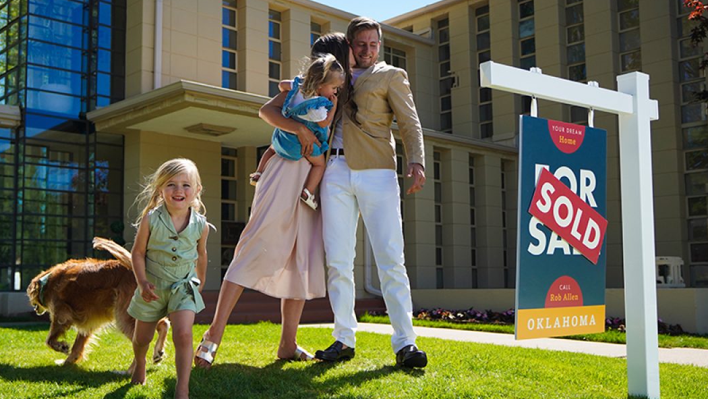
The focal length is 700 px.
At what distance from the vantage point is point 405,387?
3769 millimetres

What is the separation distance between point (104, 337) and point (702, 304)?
26.3ft

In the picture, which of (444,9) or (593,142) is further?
(444,9)

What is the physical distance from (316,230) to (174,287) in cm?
124

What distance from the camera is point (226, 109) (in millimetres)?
12125

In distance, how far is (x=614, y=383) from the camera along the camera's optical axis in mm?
4316

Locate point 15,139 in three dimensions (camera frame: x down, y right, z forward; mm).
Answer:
(-1183, -6652, 13302)

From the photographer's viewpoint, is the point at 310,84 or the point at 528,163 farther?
the point at 310,84

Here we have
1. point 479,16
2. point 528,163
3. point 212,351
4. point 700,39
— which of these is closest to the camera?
point 528,163

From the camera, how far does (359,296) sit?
45.3 ft

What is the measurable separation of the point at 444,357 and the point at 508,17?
595 inches

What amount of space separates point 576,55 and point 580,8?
115cm

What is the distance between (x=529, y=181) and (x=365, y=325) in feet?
22.2

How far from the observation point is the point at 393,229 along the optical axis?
450 cm

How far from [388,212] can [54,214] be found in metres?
10.9

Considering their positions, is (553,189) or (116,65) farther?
(116,65)

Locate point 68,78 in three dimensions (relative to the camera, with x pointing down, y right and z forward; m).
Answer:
(-2.48, -5.86, 13.97)

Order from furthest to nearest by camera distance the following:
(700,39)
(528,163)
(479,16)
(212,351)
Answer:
1. (479,16)
2. (700,39)
3. (212,351)
4. (528,163)

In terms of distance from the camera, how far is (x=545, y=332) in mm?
3486

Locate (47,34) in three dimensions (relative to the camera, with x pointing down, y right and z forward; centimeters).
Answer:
(-336, -623, 1381)

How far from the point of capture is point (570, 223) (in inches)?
144

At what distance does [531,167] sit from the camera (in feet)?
11.3

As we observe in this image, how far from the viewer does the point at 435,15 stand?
20.2 meters
